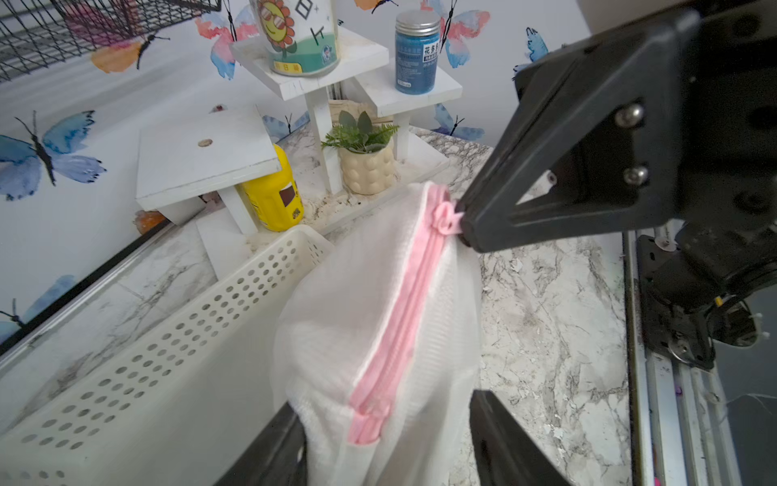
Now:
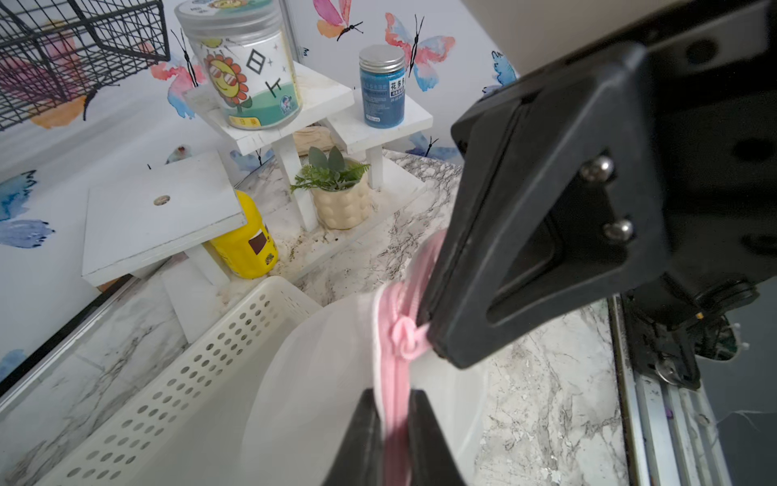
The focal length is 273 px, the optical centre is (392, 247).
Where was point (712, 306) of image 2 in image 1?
[740, 286]
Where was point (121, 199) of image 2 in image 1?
[169, 139]
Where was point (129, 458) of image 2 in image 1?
[165, 370]
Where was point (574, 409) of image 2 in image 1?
[581, 376]
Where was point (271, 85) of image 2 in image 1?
[315, 32]
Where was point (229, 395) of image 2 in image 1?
[254, 330]
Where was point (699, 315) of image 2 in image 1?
[717, 299]
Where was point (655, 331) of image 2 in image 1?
[671, 312]
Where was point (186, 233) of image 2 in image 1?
[227, 171]
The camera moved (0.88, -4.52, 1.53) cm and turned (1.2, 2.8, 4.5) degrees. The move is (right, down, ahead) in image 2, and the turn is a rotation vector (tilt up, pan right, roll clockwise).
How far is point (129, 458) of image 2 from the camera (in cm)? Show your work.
Match in image 1: (165, 370)
Lens distortion: small, but non-square pixels can throw off triangulation
Depth ≈ 27.8 cm
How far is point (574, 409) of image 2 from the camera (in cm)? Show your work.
Match in image 1: (581, 376)
Lens distortion: small, but non-square pixels can throw off triangulation
Depth ≈ 33.0 cm
